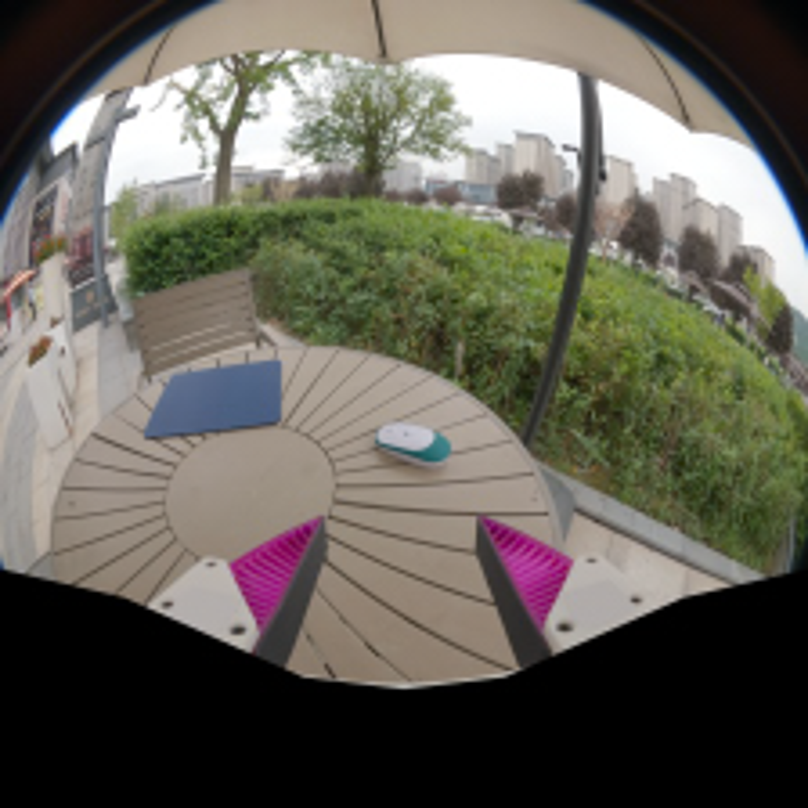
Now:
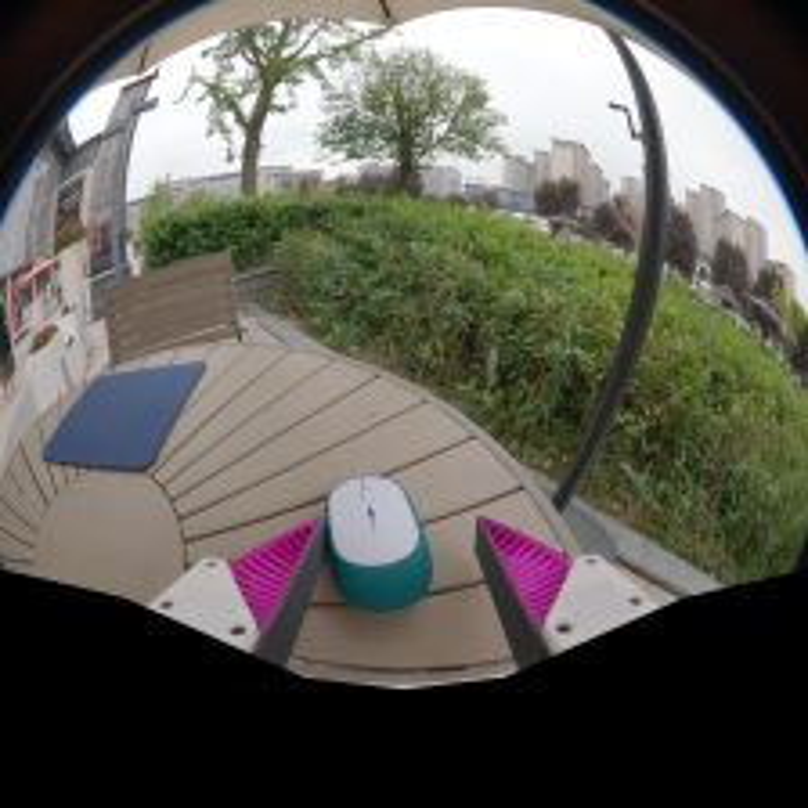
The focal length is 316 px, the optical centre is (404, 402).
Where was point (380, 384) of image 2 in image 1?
[403, 369]
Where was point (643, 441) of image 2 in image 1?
[593, 413]
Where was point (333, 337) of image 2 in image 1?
[315, 337]
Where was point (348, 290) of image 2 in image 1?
[326, 294]
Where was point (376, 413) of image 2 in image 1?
[406, 384]
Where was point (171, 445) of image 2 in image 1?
[286, 409]
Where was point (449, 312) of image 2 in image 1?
[420, 312]
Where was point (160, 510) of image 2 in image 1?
[299, 441]
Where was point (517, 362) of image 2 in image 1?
[480, 353]
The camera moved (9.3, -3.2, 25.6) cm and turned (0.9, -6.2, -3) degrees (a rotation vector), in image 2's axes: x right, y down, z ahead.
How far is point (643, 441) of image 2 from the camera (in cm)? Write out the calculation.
In image 1: (593, 413)
Lens distortion: too large to triangulate
Depth by eye: about 96.3 cm
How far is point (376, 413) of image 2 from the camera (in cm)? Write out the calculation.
In image 1: (406, 384)
Lens distortion: small
Without the rotation = (406, 384) rotated by (-0.9, 6.2, 3) degrees = (441, 390)
Parallax in x = 441 - 376 = 65 px
Pixels from centre = 441 - 404 = 37 px
Depth = (focal length * move right - pixels from centre * move ahead) / parallax = (316 * 9.3 - 37 * 25.6) / 65 = (2938.8 - 947.2) / 65 = 1991.6 / 65 = 30.6 cm
